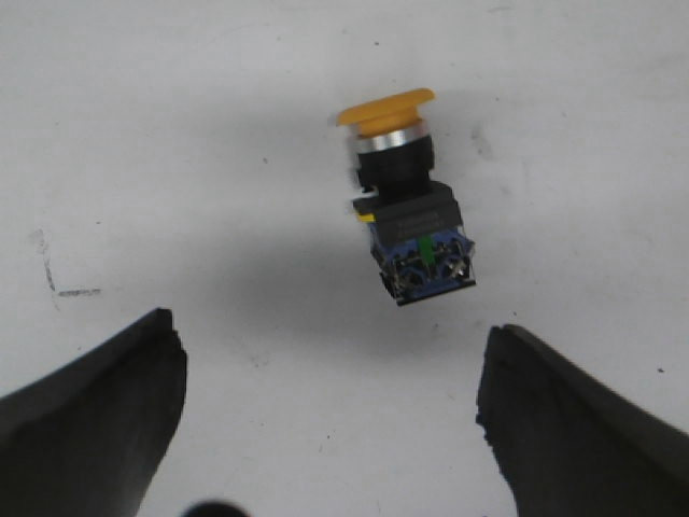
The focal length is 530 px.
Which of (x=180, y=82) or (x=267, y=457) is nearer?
(x=180, y=82)

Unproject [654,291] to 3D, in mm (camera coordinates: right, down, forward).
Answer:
(140, 26, 241)

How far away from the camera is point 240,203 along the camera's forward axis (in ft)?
0.72

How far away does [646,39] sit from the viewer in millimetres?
227

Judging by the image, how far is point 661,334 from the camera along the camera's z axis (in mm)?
244

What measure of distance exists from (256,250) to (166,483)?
108 mm

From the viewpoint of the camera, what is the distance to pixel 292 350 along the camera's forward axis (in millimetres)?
228

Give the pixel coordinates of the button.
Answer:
(406, 206)

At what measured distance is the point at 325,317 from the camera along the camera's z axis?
0.748 ft

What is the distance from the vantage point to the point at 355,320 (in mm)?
230

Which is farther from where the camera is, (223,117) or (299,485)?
(299,485)

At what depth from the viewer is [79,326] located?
0.716 ft

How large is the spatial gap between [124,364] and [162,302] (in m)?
0.14

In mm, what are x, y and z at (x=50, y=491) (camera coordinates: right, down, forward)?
(-39, 34, 71)

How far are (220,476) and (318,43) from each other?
0.19 meters

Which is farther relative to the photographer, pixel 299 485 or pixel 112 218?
pixel 299 485

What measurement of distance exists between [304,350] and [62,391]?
155 mm

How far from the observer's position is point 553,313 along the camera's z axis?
0.780ft
